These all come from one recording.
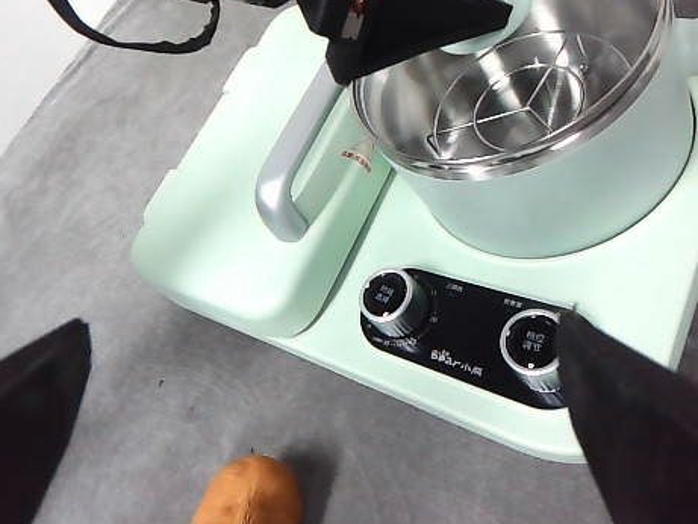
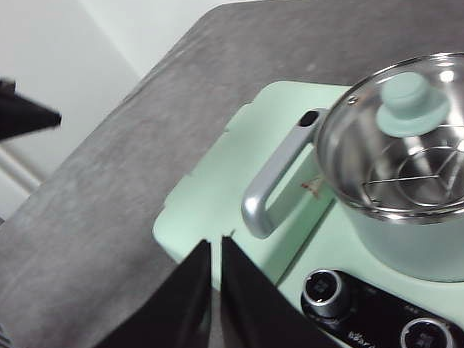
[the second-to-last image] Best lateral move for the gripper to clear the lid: left.
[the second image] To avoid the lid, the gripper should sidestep left.
